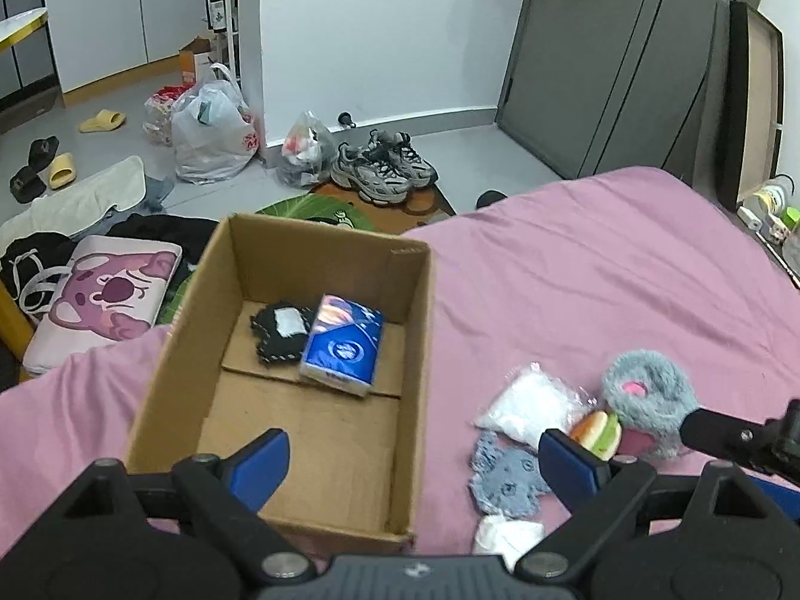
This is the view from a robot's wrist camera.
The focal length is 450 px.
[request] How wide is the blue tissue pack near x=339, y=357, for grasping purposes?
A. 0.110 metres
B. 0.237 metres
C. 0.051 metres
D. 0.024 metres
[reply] C. 0.051 metres
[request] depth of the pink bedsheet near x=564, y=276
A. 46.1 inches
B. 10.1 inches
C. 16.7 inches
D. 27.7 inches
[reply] C. 16.7 inches
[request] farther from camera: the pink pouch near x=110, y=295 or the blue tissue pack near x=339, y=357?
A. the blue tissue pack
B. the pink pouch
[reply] B. the pink pouch
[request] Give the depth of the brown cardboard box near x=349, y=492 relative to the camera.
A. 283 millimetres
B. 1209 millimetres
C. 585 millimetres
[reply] A. 283 millimetres
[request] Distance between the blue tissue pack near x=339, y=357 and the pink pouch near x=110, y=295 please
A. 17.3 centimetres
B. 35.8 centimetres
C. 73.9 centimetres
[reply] C. 73.9 centimetres
